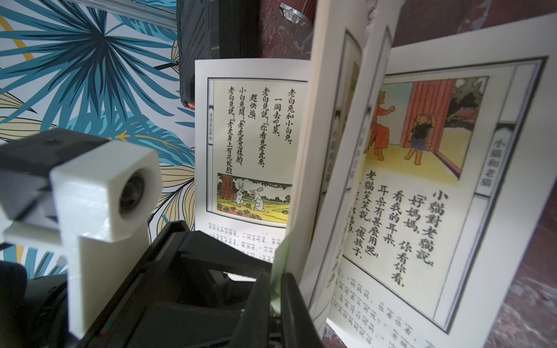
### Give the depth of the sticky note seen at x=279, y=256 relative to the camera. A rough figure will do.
About 9 cm

